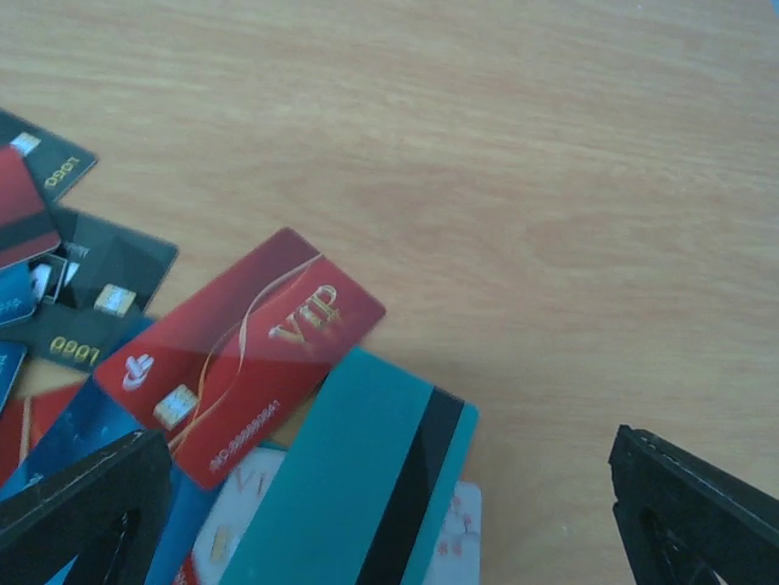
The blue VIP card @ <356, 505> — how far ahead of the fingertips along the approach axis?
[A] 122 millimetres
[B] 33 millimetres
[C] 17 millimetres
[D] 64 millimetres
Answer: [B]
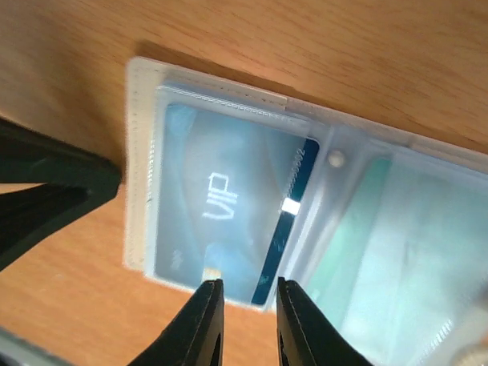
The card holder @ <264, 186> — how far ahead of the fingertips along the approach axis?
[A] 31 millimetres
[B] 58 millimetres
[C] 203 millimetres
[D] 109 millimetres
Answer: [A]
